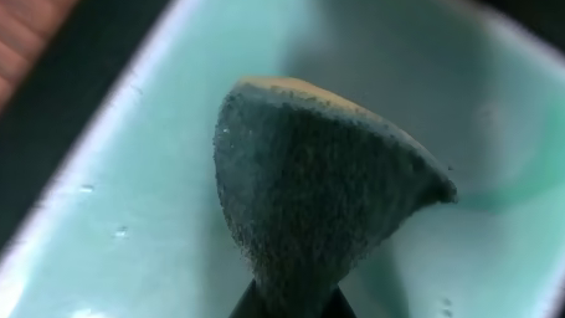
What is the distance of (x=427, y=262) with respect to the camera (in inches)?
5.64

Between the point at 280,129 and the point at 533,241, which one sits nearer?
the point at 280,129

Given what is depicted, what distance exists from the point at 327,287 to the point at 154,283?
75 millimetres

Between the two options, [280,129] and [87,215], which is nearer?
[280,129]

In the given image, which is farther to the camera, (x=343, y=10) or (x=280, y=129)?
(x=343, y=10)

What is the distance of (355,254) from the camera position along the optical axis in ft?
0.274

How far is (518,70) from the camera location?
14.9 cm

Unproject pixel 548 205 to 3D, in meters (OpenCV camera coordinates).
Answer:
(0.100, 0.018, 0.148)

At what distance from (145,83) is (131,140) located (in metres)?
0.020

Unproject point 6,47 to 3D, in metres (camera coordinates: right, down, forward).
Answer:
(-0.092, -0.037, 0.135)

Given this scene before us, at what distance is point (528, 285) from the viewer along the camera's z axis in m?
0.146

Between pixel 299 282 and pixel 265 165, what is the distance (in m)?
0.024

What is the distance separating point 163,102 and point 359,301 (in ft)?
0.314

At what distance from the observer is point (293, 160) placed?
82 millimetres

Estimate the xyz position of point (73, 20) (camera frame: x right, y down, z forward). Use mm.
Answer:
(-71, -47, 137)

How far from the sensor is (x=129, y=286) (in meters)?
0.132

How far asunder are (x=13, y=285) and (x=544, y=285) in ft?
0.600

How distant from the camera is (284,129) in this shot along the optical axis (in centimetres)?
8.5

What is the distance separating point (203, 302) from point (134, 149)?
0.055m

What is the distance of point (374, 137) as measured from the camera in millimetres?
87

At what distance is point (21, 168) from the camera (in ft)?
0.432
